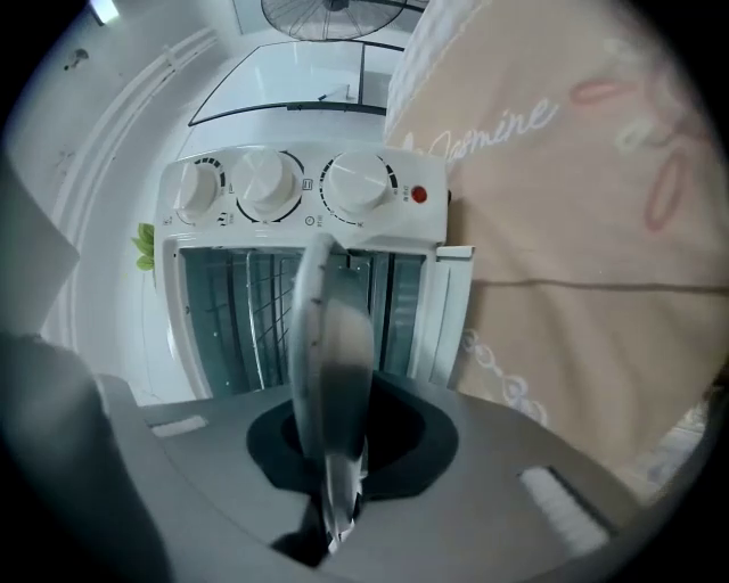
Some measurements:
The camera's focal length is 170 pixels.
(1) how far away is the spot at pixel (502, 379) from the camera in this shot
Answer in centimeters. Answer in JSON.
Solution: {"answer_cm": 8.1}
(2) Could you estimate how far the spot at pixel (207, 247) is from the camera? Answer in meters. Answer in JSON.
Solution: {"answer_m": 0.104}
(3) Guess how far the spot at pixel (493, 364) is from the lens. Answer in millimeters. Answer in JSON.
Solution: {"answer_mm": 90}
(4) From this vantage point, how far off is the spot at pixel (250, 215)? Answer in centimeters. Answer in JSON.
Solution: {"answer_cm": 10.0}
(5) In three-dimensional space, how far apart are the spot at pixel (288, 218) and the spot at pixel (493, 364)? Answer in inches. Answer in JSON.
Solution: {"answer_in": 6.5}
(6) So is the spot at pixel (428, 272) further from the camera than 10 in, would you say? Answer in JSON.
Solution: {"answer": false}
